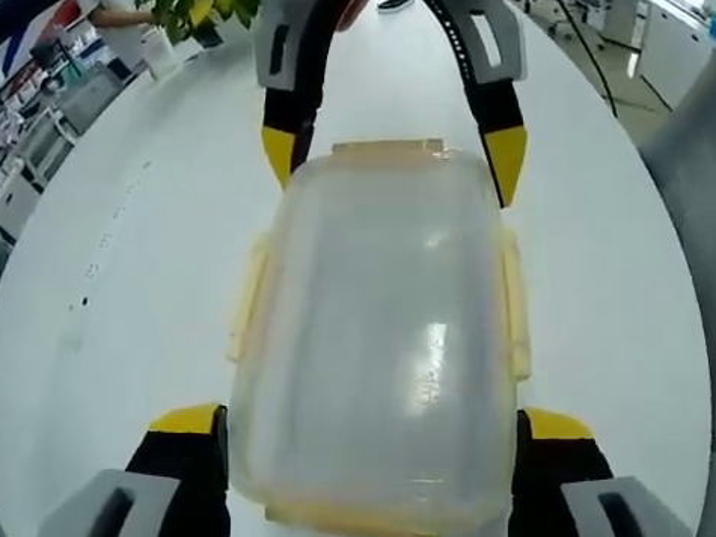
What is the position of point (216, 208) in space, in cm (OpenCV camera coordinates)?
(-13.2, -5.5, 27.3)

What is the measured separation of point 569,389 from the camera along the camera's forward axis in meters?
0.144

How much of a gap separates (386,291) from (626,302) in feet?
0.541

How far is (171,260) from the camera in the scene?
10.03 inches

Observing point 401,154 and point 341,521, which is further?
point 401,154

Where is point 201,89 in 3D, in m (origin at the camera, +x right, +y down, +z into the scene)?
(-0.286, -0.318, 0.458)

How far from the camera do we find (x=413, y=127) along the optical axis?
275 mm

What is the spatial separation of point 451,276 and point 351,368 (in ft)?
0.224

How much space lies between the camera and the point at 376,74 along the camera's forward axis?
344mm

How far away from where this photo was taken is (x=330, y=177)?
0.183 m

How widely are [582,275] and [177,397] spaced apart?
0.293m

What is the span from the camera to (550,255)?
0.612ft

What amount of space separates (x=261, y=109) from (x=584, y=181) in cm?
36.4

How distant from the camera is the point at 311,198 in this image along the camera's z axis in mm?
186

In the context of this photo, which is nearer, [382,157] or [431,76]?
[382,157]

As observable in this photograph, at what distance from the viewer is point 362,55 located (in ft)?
1.265

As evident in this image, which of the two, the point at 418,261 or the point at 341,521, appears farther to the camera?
the point at 418,261

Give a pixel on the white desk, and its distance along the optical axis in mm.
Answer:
(137,282), 252 mm

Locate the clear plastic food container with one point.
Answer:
(379, 335)
